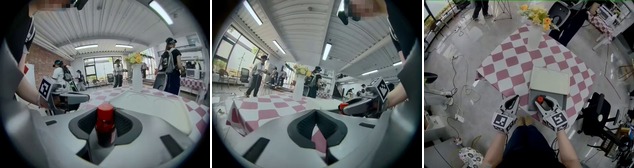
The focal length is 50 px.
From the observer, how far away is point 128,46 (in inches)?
95.13

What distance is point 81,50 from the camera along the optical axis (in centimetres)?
312.6

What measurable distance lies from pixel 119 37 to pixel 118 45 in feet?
1.39

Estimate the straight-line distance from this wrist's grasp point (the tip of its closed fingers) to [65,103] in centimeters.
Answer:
14.7

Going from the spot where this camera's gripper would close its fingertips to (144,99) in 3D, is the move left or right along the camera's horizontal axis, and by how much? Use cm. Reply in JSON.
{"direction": "right", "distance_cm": 14.9}

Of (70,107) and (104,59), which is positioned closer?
(70,107)

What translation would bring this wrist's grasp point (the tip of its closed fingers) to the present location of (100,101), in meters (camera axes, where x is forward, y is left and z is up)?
(0.216, 0.023, -0.077)

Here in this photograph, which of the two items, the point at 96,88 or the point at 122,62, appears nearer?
the point at 96,88

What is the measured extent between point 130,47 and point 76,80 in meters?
4.57

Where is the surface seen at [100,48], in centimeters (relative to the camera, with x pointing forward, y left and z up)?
(330.9, 35.6, 257.3)

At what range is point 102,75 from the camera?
4412 millimetres

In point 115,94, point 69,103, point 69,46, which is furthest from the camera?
point 69,46

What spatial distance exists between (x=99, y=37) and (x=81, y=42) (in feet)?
3.55

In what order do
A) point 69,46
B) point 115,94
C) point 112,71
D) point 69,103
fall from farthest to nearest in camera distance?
1. point 112,71
2. point 69,46
3. point 115,94
4. point 69,103

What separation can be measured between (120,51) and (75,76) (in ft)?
14.89

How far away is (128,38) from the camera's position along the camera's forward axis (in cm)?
211.4

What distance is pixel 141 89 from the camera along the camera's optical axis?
366 millimetres

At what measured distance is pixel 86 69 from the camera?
4185 mm

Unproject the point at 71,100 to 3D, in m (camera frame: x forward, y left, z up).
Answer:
(0.149, 0.119, -0.061)

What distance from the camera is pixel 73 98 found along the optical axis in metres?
0.15

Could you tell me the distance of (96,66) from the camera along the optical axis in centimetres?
422.5

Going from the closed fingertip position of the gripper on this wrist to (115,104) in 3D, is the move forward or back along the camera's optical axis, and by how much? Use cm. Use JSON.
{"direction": "forward", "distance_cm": 5.6}

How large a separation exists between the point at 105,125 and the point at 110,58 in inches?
188.03

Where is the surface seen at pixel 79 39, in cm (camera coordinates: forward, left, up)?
(179.2, 124.7, 208.4)

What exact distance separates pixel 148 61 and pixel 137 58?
258.83 inches

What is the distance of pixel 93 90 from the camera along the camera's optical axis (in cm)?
336.2

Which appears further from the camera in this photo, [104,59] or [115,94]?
[104,59]
